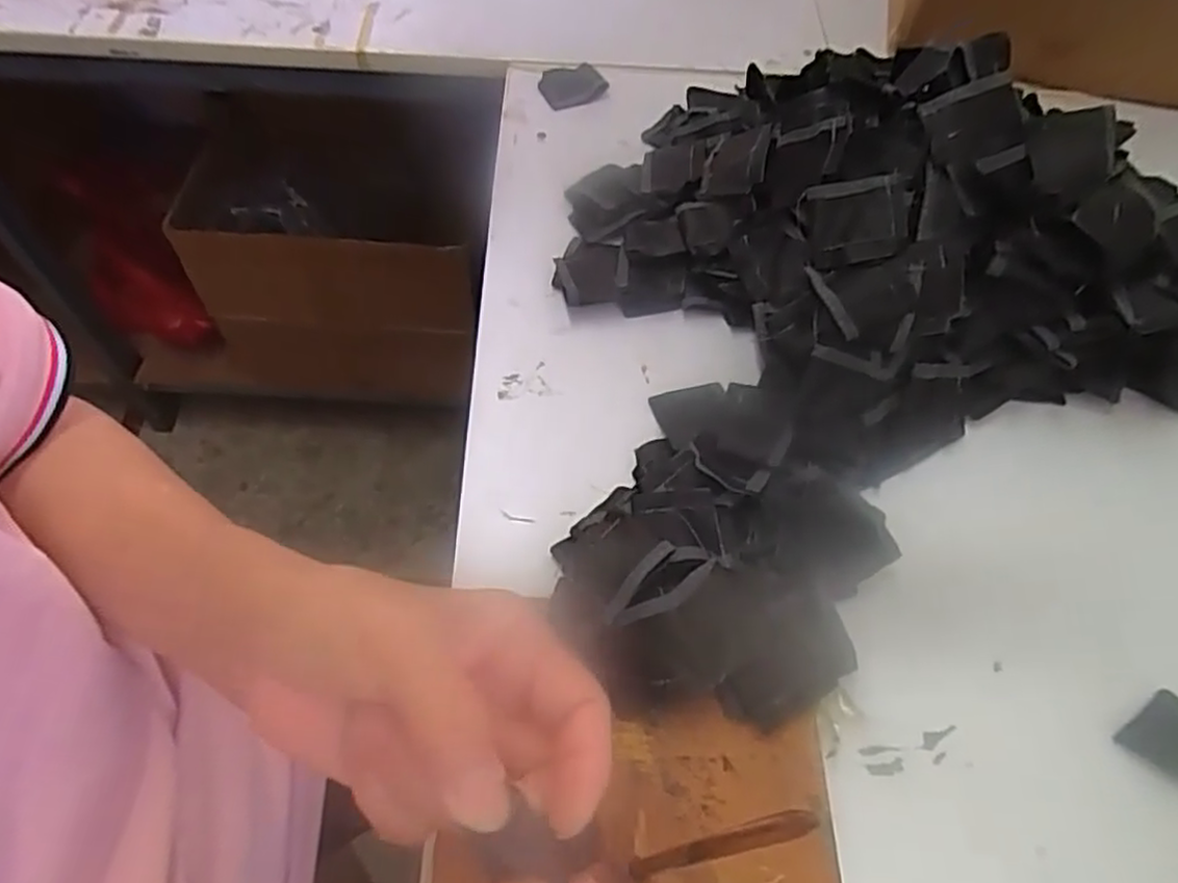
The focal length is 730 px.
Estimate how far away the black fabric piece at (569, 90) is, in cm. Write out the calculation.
Edge pixels: (540, 93), (606, 79)
True size ≈ 6.0 cm
Size in the image = √((606 − 540)² + (93 − 79)²) = 67 px
Distance = focal length × true size / size in the image = 730 × 6.0 / 67 = 65.4 cm
